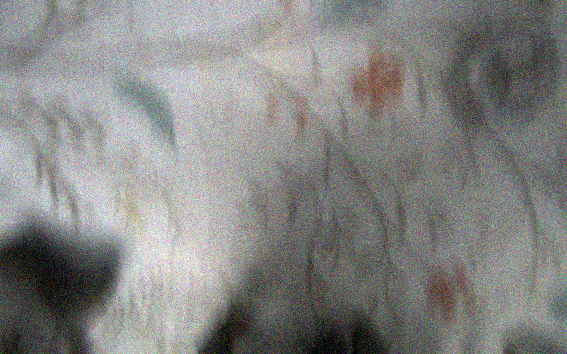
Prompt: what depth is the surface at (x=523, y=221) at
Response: Approximately 3.4 inches.

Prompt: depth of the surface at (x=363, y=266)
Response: Approximately 3.5 inches.

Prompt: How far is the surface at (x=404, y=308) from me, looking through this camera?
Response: Approximately 3.6 inches.

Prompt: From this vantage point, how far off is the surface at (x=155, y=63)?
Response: Approximately 3.2 inches.

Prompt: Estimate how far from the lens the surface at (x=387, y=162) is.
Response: Approximately 3.3 inches.

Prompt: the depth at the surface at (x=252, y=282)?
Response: Approximately 3.6 inches.

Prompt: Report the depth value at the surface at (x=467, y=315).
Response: Approximately 3.6 inches.

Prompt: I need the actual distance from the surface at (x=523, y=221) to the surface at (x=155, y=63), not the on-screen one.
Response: Approximately 5.2 inches.

